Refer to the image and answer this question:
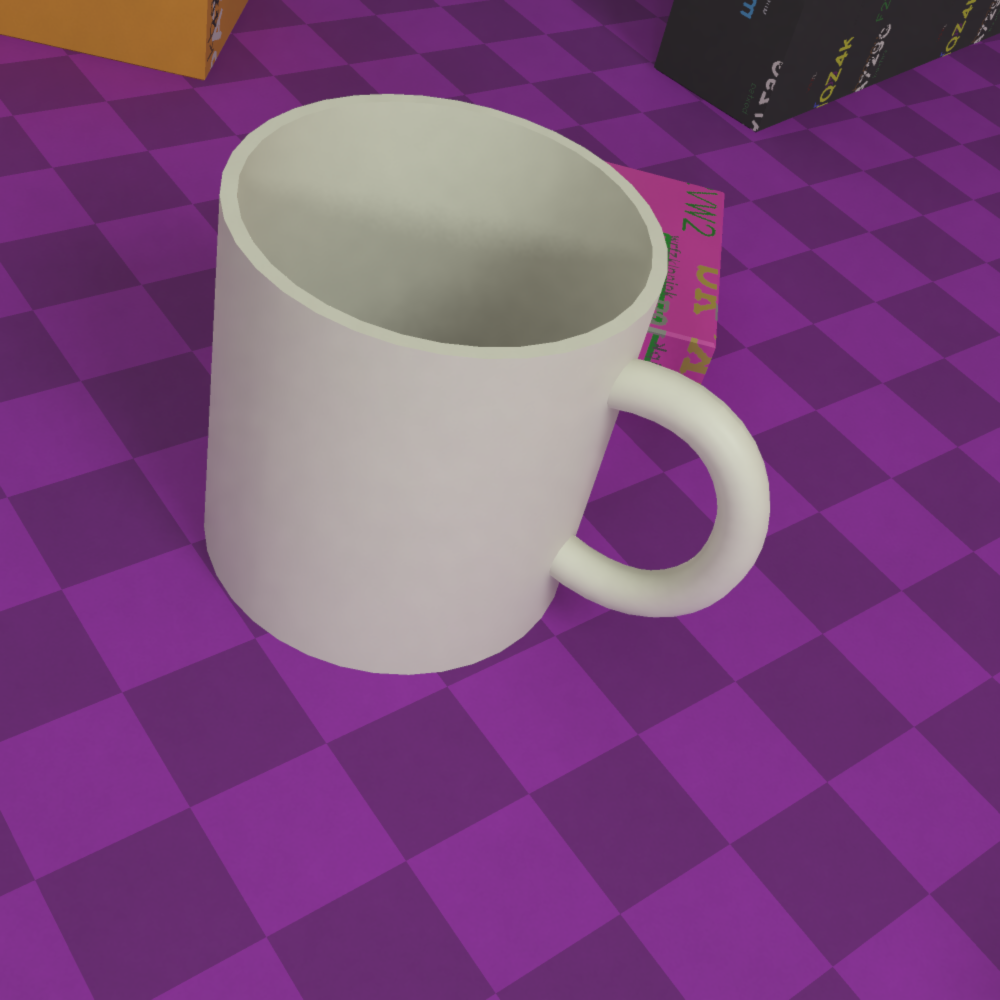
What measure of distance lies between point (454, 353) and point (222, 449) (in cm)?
6.7

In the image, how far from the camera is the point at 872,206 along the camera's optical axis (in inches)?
17.75

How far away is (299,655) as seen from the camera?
0.270 metres

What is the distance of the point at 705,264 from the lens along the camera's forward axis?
0.355m

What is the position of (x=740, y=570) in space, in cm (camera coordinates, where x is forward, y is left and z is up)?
(24.7, -4.6, -1.4)

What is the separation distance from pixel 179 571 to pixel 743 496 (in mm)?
123

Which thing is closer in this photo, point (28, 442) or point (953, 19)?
point (28, 442)

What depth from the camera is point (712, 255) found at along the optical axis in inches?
14.14

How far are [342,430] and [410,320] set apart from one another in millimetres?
86

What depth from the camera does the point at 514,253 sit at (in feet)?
0.938

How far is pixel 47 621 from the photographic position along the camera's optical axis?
26.3cm

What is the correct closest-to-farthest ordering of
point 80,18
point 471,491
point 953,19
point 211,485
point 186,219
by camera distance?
1. point 471,491
2. point 211,485
3. point 186,219
4. point 80,18
5. point 953,19

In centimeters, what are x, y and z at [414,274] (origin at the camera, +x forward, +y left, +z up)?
(29.6, 2.0, 5.2)

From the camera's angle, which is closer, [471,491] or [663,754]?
[471,491]

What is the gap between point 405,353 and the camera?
0.688 feet

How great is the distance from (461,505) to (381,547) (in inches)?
0.73

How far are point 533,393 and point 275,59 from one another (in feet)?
0.889

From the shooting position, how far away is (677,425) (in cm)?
23.3

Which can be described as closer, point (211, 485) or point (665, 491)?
point (211, 485)

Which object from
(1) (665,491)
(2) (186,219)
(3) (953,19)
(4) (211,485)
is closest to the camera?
(4) (211,485)

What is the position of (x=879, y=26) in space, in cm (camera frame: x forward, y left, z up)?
(48.9, -14.5, 18.1)

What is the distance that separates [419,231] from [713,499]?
103mm

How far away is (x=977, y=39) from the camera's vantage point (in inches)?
22.40
